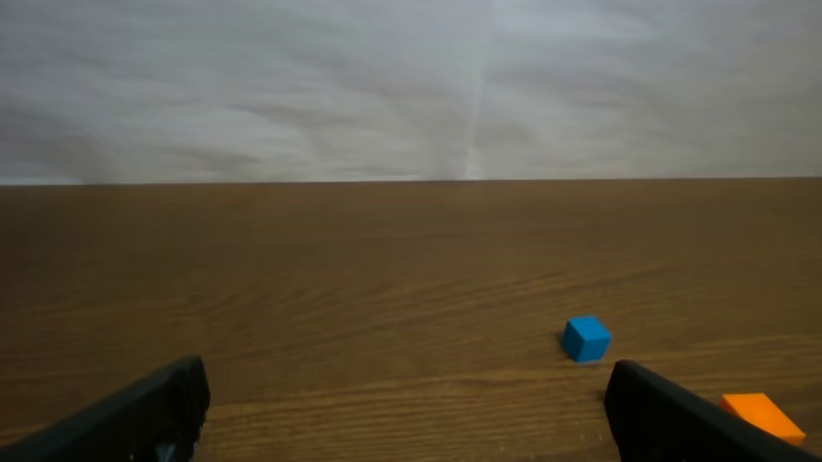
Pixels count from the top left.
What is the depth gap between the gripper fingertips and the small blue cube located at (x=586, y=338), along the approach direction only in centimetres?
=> 20.1
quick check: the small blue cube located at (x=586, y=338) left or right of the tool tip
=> right
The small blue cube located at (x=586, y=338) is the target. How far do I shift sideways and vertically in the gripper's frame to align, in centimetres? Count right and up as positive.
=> (14.6, -15.6)
